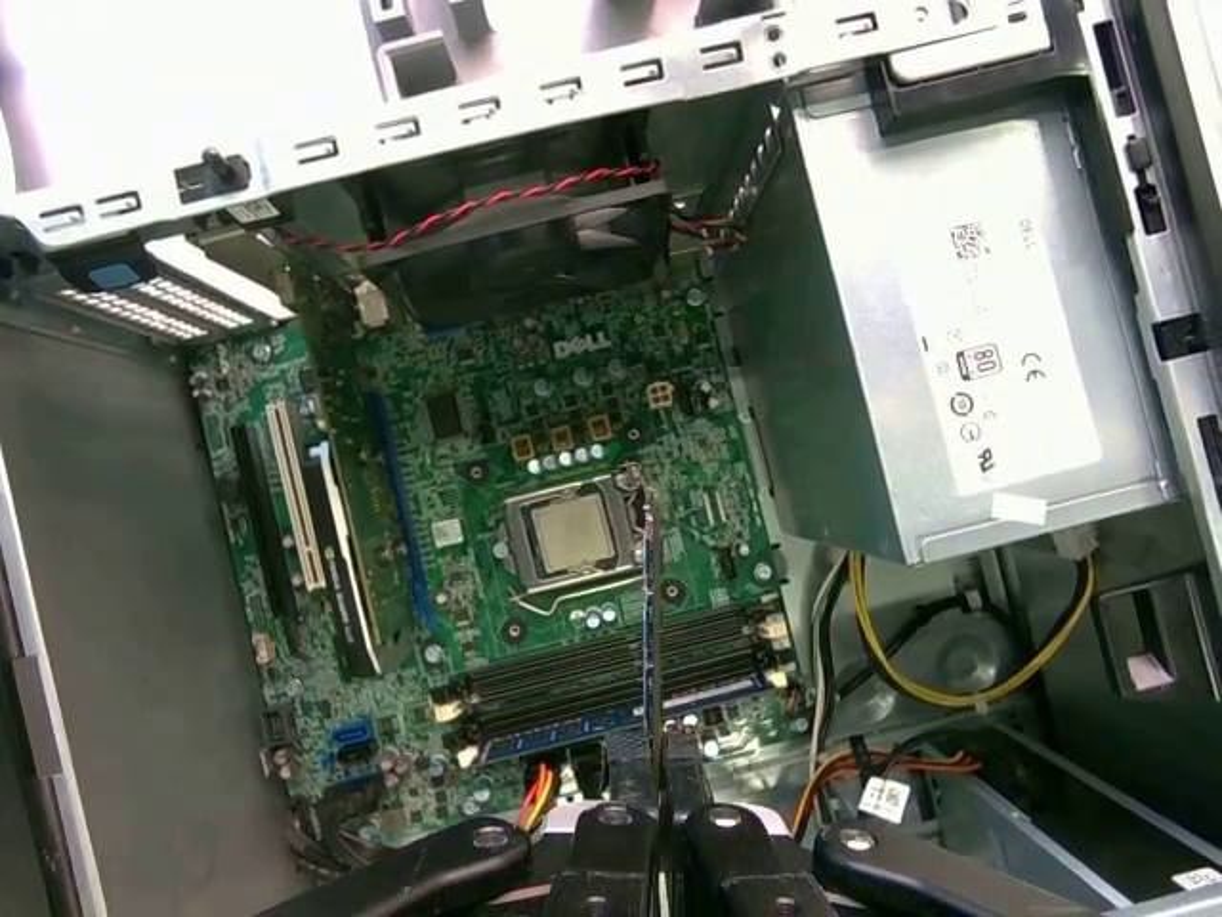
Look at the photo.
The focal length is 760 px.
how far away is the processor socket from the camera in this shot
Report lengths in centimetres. 34.6 cm
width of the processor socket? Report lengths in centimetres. 5.7 cm
